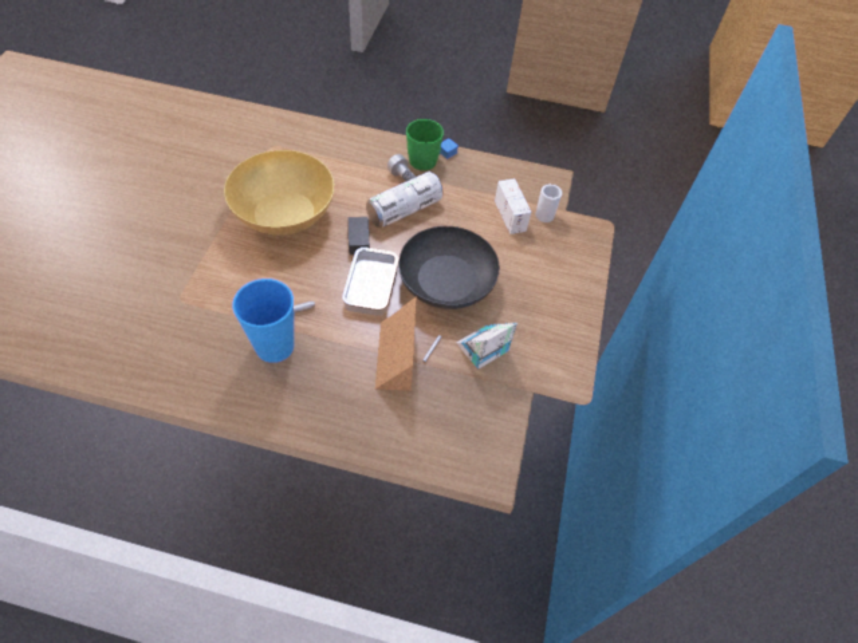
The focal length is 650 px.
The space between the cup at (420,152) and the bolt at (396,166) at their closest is 10 millimeters.
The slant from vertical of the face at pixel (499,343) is 0°.
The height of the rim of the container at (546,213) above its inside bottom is 54 millimeters.
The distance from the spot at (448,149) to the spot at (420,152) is 79 millimeters.
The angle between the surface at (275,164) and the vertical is 27°.
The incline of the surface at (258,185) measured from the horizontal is 49°.
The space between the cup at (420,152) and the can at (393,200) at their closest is 41 millimeters.
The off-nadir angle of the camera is 34°.
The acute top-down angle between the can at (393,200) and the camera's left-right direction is 35°.
